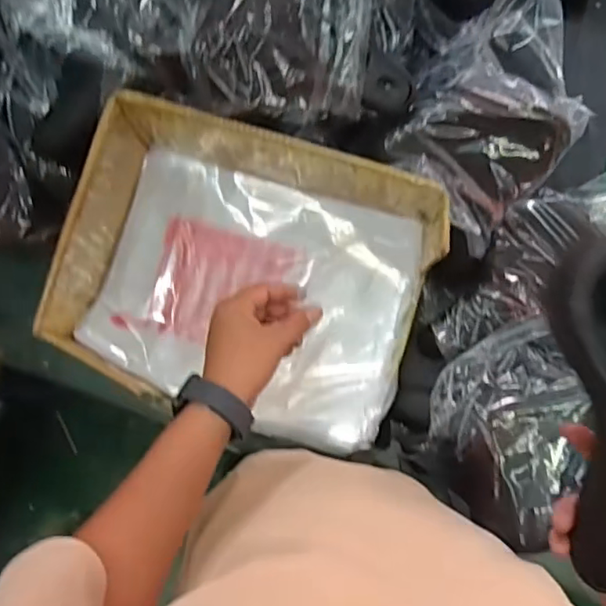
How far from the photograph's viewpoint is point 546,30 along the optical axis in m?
0.708

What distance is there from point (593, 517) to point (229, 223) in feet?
1.710

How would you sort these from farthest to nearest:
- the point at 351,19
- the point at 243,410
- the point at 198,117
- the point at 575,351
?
the point at 198,117
the point at 351,19
the point at 243,410
the point at 575,351

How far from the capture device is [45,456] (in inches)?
55.41

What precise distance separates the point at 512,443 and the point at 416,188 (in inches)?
12.37

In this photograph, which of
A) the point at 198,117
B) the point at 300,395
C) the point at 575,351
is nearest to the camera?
the point at 575,351

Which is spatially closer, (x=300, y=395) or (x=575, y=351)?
(x=575, y=351)

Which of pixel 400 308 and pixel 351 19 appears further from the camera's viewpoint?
pixel 400 308

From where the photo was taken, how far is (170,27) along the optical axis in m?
0.621

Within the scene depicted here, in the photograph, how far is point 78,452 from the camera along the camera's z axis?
1489 mm

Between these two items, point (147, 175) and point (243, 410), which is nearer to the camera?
point (243, 410)

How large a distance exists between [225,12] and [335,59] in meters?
0.122

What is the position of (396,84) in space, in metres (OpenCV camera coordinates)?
(0.098, -0.229, 0.606)

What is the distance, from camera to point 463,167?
0.669 metres

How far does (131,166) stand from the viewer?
747 millimetres

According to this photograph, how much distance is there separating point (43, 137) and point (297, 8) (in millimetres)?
355

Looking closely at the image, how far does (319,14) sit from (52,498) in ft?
4.408

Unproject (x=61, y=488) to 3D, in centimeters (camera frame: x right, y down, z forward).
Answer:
(-62.8, 48.2, 144.9)

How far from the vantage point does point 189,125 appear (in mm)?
662

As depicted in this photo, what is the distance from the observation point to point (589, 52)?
0.869 meters

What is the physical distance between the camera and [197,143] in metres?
0.702

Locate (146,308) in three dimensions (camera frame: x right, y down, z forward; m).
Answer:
(-0.206, 0.008, 0.739)

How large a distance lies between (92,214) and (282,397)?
1.061 feet
